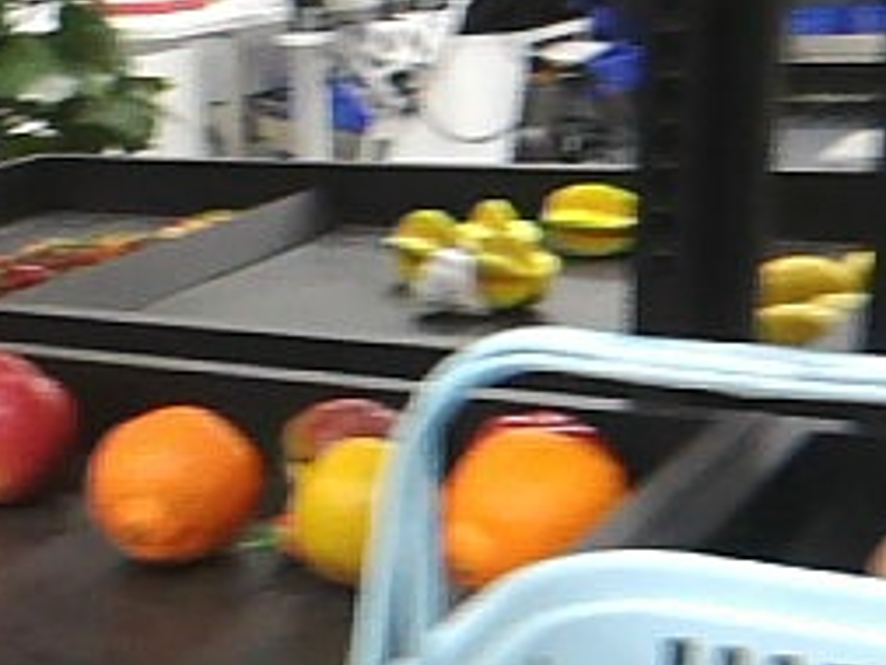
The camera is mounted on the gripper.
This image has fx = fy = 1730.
### The orange fruit located at <173, 474> width? A rough figure will do.
10cm

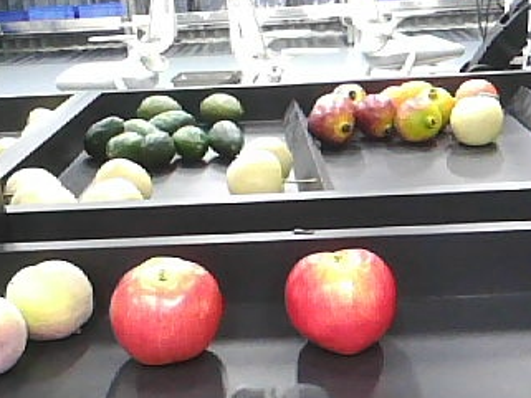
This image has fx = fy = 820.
### The brighter red apple located at <166, 309> width? A rough figure will do.
10cm

